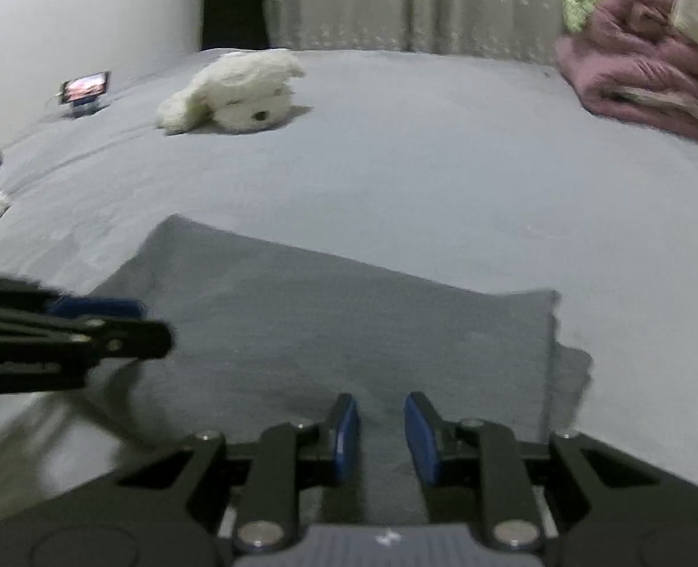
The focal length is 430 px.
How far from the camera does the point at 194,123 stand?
24.93 inches

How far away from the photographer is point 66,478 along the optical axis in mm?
165

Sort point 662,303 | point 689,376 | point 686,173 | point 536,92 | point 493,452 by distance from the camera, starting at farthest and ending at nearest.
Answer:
point 536,92
point 686,173
point 662,303
point 689,376
point 493,452

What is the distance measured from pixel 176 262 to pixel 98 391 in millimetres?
95

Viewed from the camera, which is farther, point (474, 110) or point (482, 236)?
point (474, 110)

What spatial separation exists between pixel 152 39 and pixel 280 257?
7.914ft

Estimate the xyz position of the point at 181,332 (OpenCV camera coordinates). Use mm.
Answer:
(-88, 24, 212)

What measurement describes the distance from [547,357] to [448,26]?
8.028 feet

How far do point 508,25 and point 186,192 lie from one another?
7.509ft

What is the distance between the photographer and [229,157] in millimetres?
507

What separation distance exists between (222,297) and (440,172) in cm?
28.9

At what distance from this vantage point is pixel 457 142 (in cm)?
51.1

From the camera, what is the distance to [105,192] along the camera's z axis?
18.07 inches

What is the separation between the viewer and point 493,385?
16.8 cm

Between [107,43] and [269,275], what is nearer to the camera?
[269,275]

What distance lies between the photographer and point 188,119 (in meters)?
0.62

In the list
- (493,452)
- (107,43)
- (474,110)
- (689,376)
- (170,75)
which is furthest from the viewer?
(107,43)

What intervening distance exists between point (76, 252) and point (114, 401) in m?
0.23

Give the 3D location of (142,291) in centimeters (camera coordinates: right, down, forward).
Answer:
(-12.8, 0.3, 24.6)

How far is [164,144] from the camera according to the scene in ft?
1.92

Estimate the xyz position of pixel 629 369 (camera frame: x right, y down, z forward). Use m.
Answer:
(0.158, 0.047, 0.202)

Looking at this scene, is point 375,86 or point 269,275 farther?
point 375,86

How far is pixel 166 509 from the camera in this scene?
0.188 feet
